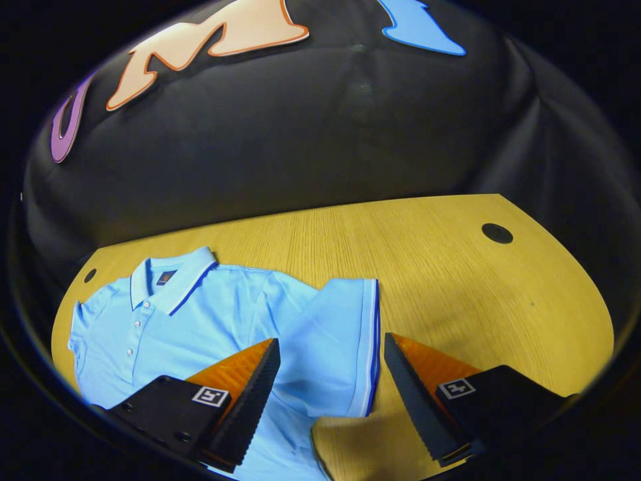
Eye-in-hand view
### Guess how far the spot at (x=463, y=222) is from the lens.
29.6 cm

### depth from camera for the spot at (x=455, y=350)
13.9 cm

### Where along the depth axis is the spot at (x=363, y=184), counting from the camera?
35.5 cm

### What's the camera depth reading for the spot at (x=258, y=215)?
38.1 cm

